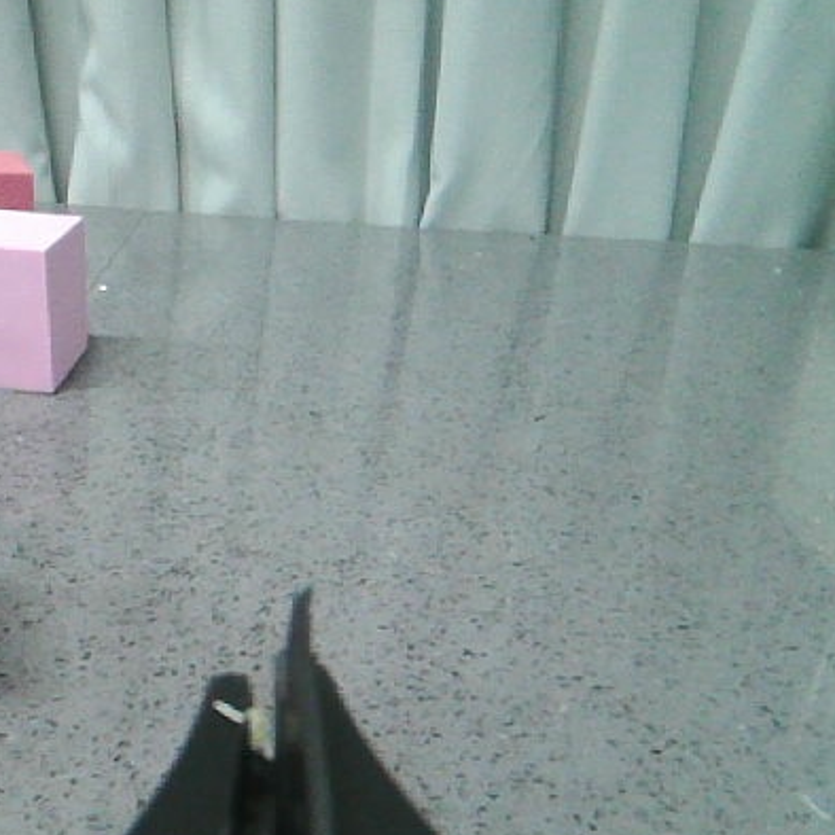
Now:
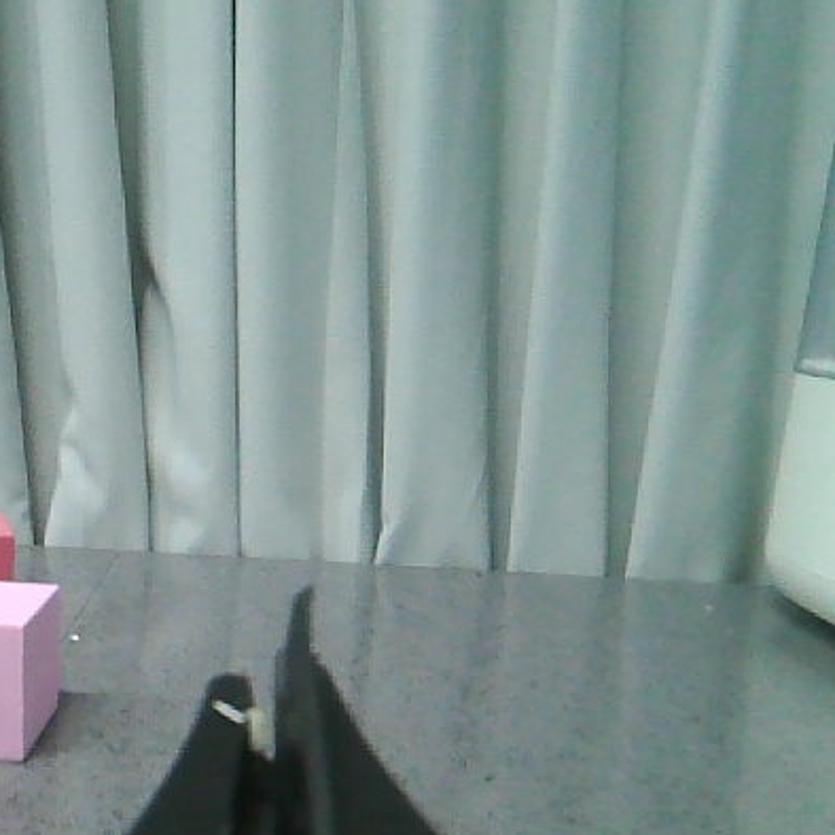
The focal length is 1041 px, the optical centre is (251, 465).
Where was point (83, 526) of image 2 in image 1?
[108, 183]
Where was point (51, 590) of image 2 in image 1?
[75, 220]
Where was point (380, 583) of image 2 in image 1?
[426, 246]
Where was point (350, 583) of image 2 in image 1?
[394, 245]
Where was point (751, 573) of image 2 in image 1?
[827, 237]
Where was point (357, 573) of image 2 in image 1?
[401, 236]
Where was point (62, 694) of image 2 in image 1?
[91, 337]
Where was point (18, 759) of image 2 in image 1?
[48, 391]
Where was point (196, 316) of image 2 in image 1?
out of view
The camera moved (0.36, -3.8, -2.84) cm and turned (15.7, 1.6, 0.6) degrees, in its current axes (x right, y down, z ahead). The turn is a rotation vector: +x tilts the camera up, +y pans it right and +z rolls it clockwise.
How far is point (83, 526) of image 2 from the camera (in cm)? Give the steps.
In image 1: (108, 183)
Lens distortion: small
Corrected for the turn = (108, 183) rotated by (-15.7, -1.6, -0.6) degrees = (82, 476)
Shift in y = 476 - 526 = -50 px
Pixels from centre = 476 - 465 = 11 px
Depth = (focal length × move down - pixels from centre × move ahead) / shift = (1041 × (-3.8) - 11 × (-2.84)) / (-50) = (-3955.8 - (-31.24)) / (-50) = -3924.56 / (-50) = 78.5 cm
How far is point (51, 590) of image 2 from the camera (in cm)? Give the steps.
In image 1: (75, 220)
Lens distortion: small
Corrected for the turn = (75, 220) rotated by (-15.7, -1.6, -0.6) degrees = (49, 511)
Shift in y = 511 - 590 = -79 px
Pixels from centre = 511 - 465 = 46 px
Depth = (focal length × move down - pixels from centre × move ahead) / shift = (1041 × (-3.8) - 46 × (-2.84)) / (-79) = (-3955.8 - (-130.64)) / (-79) = -3825.16 / (-79) = 48.4 cm
